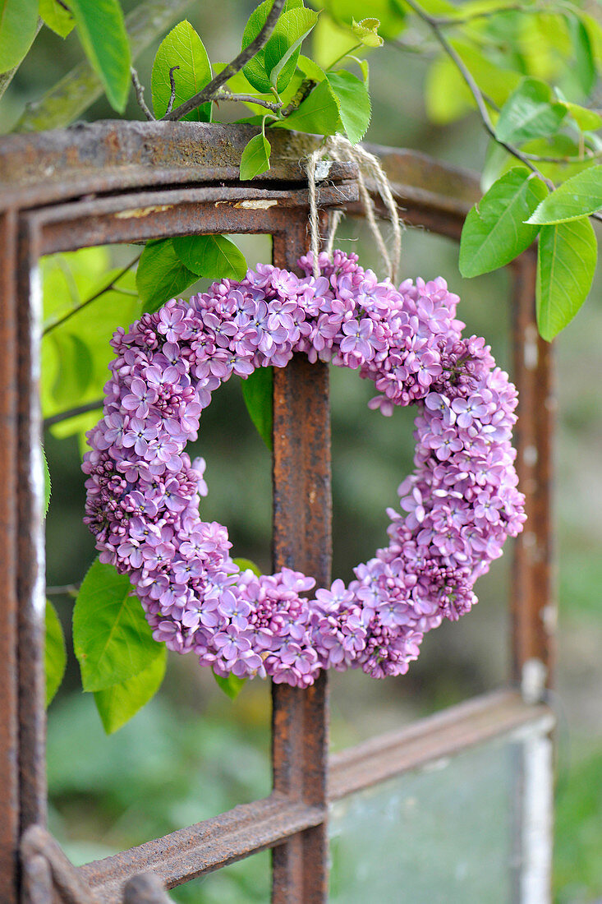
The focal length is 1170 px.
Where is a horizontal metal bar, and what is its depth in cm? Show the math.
Position in the image: (295, 814)
Edge pixels: (96, 889), (544, 705)
Size in the image = sqrt((544 - 96)^2 + (889 - 705)^2) = 484 px
True size: about 30.4 cm
Distance from the camera = focal length * true size / size in the image = 1170 * 30.4 / 484 = 73.5 cm
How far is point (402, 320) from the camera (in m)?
0.68
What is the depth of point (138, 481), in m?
0.65
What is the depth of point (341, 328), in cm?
67.3
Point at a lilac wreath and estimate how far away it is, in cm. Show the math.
Position in the image: (430, 497)
Edge pixels: (98, 541), (513, 399)
Size in the image = sqrt((513 - 98)^2 + (541 - 399)^2) = 439 px
True size: about 25.3 cm
Distance from the camera = focal length * true size / size in the image = 1170 * 25.3 / 439 = 67.4 cm
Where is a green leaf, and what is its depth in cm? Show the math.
Position in the image: (110, 630)
Edge pixels: (97, 559), (117, 684)
Size in the image = sqrt((117 - 97)^2 + (684 - 559)^2) = 127 px
True size: about 7.4 cm
Distance from the camera = focal length * true size / size in the image = 1170 * 7.4 / 127 = 68.2 cm
